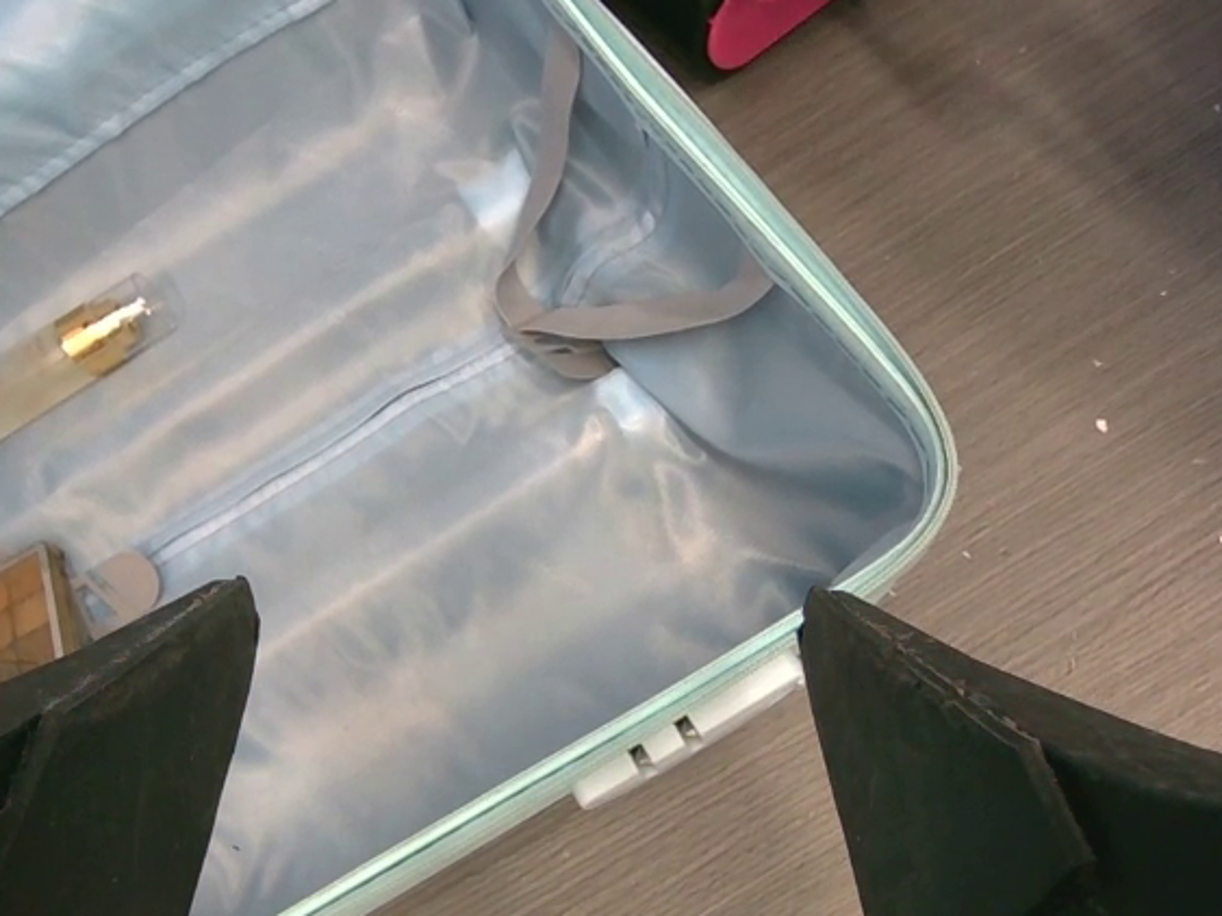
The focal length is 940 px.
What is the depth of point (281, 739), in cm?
41.3
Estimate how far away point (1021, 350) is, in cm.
41.1
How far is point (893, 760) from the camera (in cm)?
11.0
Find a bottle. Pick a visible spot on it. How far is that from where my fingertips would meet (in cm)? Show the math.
Where the fingertips would meet: at (522, 601), depth ≈ 14.9 cm
Bottle: at (111, 328), depth ≈ 50.0 cm
Forward = object depth - fingertip depth = 50.0 - 14.9 = 35.1 cm
Right of the fingertips ≈ -22.8 cm
Down from the fingertips ≈ -10.2 cm
Straight-line distance = sqrt(forward^2 + right^2 + down^2) = sqrt(35.1^2 + (-22.8)^2 + (-10.2)^2) = 43.1 cm
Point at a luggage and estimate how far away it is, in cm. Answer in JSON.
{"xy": [519, 406], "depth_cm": 43.9}
